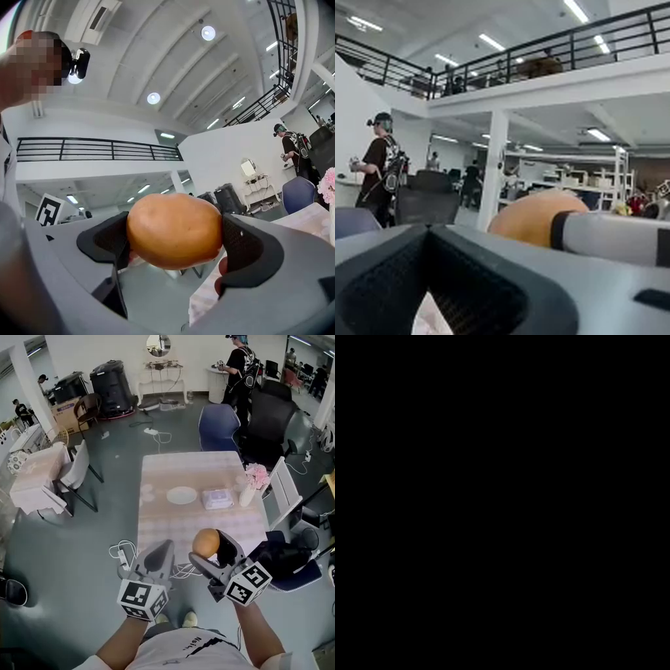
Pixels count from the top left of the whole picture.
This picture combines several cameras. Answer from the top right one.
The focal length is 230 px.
viewer distance to the surface at (399, 193) ... 1.62 m.
further back: the surface at (496, 169) or the surface at (393, 0) ... The surface at (393, 0).
depth order the surface at (424, 8) vs the surface at (345, 169) - farther ... The surface at (424, 8).
which farther the surface at (534, 20) vs the surface at (628, 2) ... The surface at (534, 20).
the surface at (496, 169) → the surface at (534, 20) length ... 4.21 m.
